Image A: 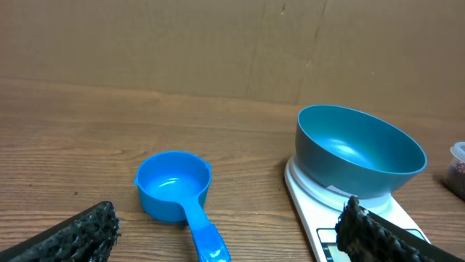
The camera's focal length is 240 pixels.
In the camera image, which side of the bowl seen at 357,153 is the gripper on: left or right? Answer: Left
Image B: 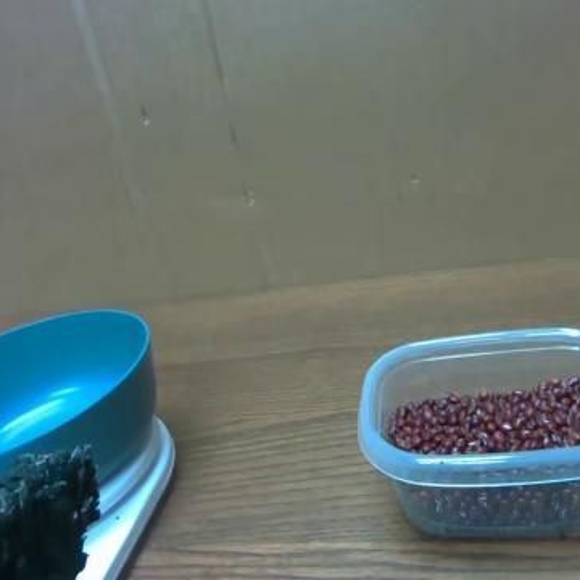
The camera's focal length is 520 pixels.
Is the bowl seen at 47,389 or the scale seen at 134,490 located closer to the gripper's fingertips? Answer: The scale
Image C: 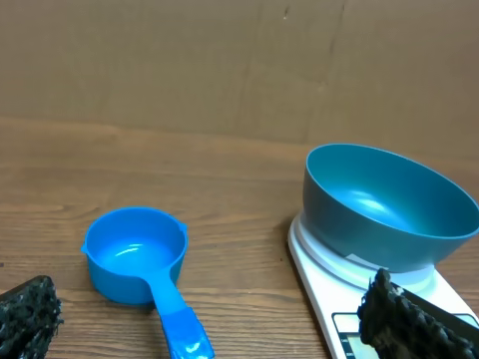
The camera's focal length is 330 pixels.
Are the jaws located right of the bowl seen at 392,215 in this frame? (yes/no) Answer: No
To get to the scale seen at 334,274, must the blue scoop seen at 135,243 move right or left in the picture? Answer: Right
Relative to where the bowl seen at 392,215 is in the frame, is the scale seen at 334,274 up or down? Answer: Down
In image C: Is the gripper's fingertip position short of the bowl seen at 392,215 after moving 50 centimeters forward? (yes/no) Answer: No
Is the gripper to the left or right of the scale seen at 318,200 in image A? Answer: Left
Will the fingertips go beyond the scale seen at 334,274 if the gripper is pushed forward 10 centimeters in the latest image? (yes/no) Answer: No
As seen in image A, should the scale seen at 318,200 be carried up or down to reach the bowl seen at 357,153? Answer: Up
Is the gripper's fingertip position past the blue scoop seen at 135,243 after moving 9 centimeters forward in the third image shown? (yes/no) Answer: No
